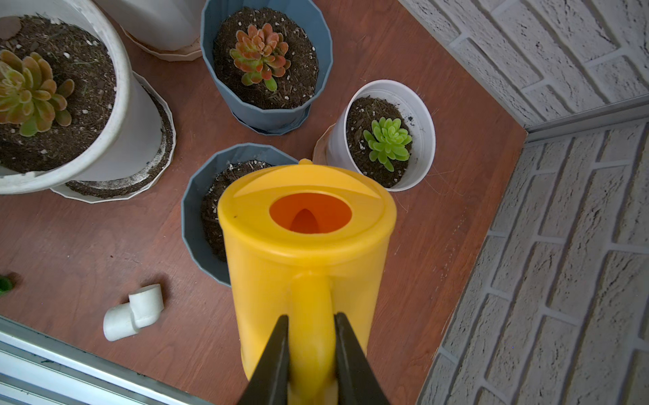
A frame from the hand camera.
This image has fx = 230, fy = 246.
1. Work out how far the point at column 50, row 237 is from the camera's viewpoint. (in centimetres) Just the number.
28.4
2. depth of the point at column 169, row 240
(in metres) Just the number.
0.321
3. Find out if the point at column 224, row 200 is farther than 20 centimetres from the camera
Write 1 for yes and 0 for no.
0
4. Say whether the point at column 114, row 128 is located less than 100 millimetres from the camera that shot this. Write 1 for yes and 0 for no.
0
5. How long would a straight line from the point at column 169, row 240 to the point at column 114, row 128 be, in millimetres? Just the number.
178
